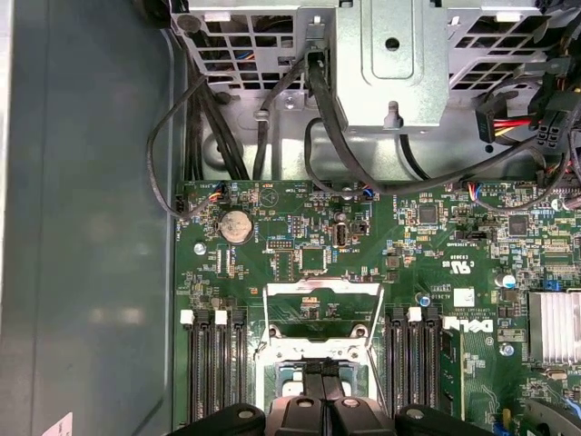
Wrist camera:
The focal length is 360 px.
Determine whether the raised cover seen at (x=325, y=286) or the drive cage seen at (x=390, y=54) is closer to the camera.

That would be the drive cage.

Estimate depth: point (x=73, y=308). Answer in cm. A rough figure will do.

It's about 13 centimetres away.

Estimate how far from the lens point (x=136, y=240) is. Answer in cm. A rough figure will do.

18 centimetres.

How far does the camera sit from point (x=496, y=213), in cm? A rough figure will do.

Roughly 23 centimetres from the viewpoint.

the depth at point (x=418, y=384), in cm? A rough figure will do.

22 centimetres from the camera.

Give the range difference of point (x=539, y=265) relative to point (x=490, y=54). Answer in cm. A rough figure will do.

About 3 centimetres further away.

